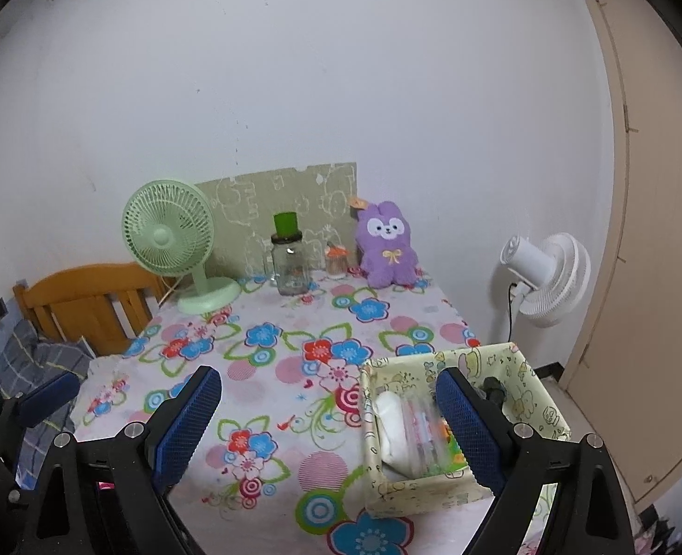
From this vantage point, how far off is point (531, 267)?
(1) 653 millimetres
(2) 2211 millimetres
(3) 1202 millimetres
(1)
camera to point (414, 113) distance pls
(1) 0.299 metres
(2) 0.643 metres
(2)
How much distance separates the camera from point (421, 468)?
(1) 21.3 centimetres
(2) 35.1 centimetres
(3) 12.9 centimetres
(1)
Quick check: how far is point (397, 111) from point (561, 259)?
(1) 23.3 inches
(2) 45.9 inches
(1)
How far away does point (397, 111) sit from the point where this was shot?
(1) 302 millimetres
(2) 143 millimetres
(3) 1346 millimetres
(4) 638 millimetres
(4)
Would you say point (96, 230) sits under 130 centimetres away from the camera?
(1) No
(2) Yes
(2)
